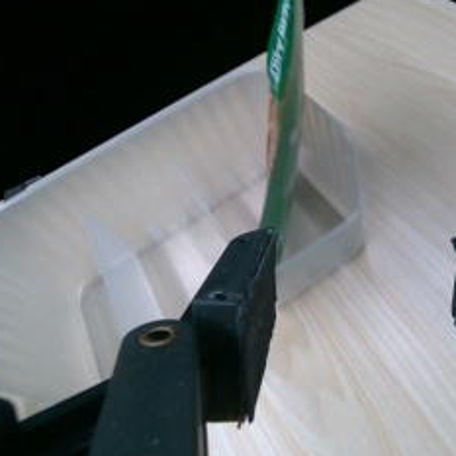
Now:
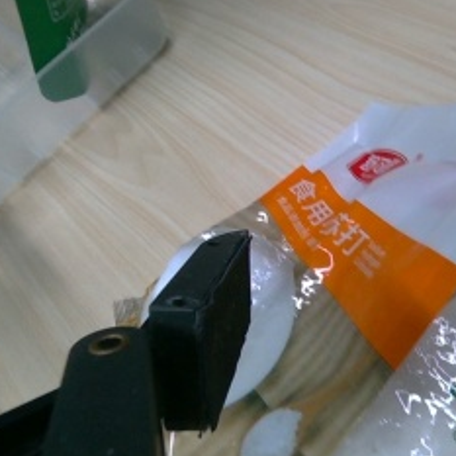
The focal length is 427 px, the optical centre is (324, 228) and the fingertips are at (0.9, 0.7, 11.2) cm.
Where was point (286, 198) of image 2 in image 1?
out of view
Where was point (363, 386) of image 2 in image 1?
out of view
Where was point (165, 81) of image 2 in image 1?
[352, 293]
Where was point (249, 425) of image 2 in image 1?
out of view
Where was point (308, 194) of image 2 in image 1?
out of view
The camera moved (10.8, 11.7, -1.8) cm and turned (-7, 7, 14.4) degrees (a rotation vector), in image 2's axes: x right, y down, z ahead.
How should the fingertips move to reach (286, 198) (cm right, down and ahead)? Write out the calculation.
Same point in image 1: out of view, so can't triangulate
Depth ≈ 21.6 cm
Right of the camera = (x - centre x) * depth / focal length = (286 - 324) * 21.6 / 427 = -1.9 cm
Down from the camera = (y - centre y) * depth / focal length = (198 - 228) * 21.6 / 427 = -1.5 cm
From the fingertips = (right, down, depth) - fingertips = (-1.9, -1.5, 21.6) - (0.9, 0.7, 11.2) = (-2.8, -2.2, 10.4) cm
Between the fingers? no
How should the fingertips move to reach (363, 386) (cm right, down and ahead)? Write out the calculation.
Same point in image 1: out of view, so can't triangulate
Depth ≈ 15.0 cm
Right of the camera = (x - centre x) * depth / focal length = (363 - 324) * 15.0 / 427 = 1.4 cm
Down from the camera = (y - centre y) * depth / focal length = (386 - 228) * 15.0 / 427 = 5.6 cm
From the fingertips = (right, down, depth) - fingertips = (1.4, 5.6, 15.0) - (0.9, 0.7, 11.2) = (0.5, 4.9, 3.8) cm
Between the fingers? no
